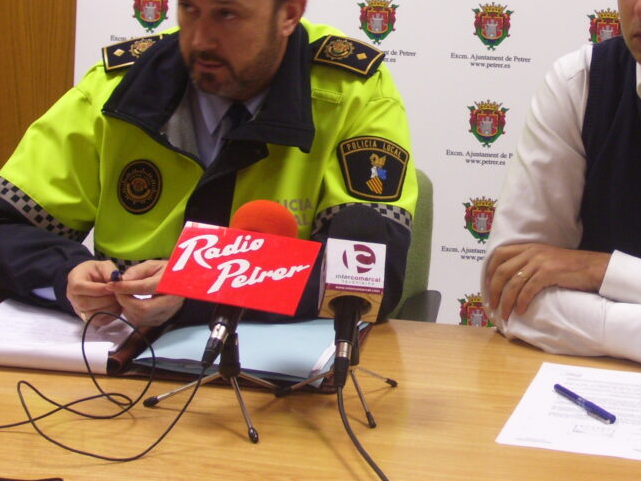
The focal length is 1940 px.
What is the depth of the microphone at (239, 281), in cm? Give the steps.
Edges: (159, 291), (291, 212)
Physical size across the view ~ 18.1 cm
Size in the image = sqrt((291 - 159)**2 + (291 - 212)**2) = 154 px
Depth = focal length * physical size / size in the image = 1940 * 18.1 / 154 = 228.0 cm
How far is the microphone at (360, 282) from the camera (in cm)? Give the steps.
Edges: (362, 205), (352, 364)
Physical size across the view ~ 19.0 cm
Size in the image = sqrt((362 - 352)**2 + (364 - 205)**2) = 159 px
Depth = focal length * physical size / size in the image = 1940 * 19.0 / 159 = 231.8 cm
